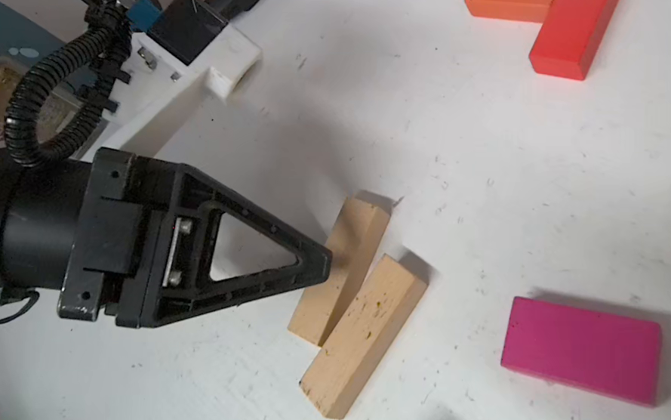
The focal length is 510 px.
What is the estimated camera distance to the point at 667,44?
0.737ft

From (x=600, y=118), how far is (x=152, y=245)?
0.701 ft

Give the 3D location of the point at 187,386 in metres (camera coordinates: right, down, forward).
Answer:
(-0.084, 0.099, 0.339)

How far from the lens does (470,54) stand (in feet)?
0.99

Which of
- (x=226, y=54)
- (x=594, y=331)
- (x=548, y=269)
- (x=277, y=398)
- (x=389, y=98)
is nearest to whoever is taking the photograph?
(x=594, y=331)

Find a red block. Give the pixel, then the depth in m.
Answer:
(578, 19), 0.245 m

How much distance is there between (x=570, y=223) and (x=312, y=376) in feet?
0.48

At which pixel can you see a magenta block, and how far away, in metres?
(580, 348), 0.189 metres

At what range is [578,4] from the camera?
0.25 m

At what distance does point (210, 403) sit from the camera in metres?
0.32

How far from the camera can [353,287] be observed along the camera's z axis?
0.931 feet

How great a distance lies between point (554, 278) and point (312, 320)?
0.429ft

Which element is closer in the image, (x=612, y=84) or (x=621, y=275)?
(x=621, y=275)

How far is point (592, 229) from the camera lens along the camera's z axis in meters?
0.22

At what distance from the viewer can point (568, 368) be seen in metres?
0.19

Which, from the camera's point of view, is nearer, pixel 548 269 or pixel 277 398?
pixel 548 269

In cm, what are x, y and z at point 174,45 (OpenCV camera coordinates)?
(-7.3, -7.3, 26.1)

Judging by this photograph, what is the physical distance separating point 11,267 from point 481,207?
0.688ft

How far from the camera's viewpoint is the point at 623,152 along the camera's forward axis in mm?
220
